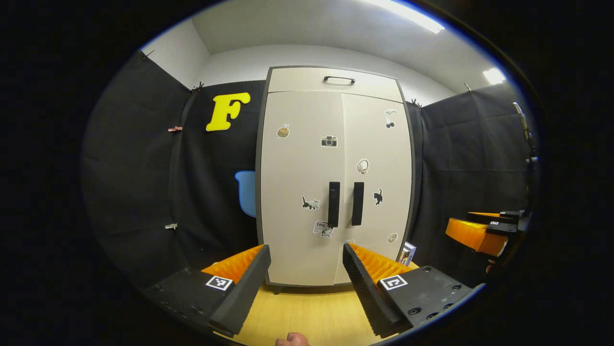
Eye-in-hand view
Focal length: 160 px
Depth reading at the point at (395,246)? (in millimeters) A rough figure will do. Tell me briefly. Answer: 436 mm.
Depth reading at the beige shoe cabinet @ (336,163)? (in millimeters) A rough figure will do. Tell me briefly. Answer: 436 mm.
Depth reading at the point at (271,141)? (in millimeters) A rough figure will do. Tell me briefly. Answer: 437 mm.
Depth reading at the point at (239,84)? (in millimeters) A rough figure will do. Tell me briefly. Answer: 872 mm.
